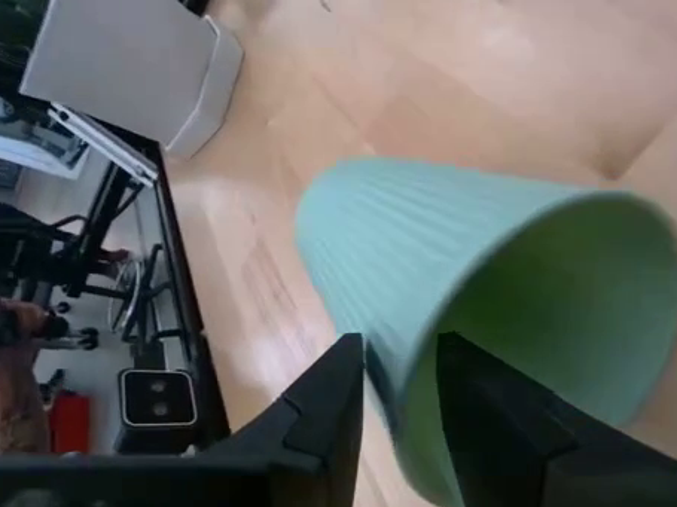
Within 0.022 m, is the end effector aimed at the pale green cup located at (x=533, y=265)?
nope
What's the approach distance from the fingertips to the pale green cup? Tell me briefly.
0.032 m from the fingertips.
